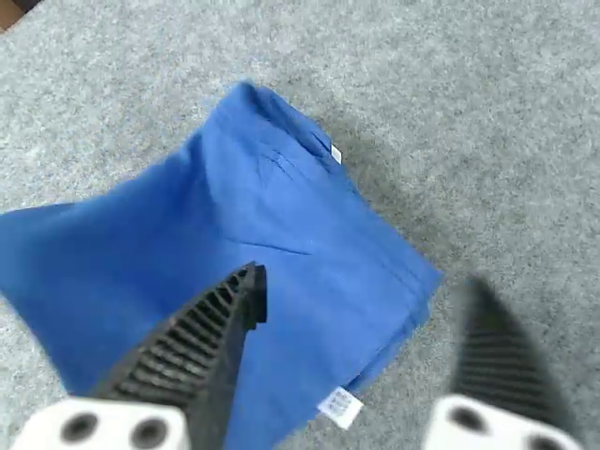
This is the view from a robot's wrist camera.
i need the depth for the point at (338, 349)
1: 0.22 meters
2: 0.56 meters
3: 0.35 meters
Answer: 1: 0.22 meters
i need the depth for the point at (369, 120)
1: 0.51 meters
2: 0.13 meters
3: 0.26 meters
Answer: 3: 0.26 meters
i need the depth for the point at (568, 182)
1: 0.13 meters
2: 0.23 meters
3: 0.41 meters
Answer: 2: 0.23 meters
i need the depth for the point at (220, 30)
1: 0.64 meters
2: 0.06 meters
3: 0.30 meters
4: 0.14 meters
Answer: 3: 0.30 meters
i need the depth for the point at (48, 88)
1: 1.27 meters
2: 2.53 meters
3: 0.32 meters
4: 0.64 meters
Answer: 3: 0.32 meters
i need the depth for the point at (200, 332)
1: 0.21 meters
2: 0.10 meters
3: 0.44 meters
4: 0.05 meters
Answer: 2: 0.10 meters
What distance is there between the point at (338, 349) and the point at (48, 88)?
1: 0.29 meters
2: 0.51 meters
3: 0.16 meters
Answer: 1: 0.29 meters
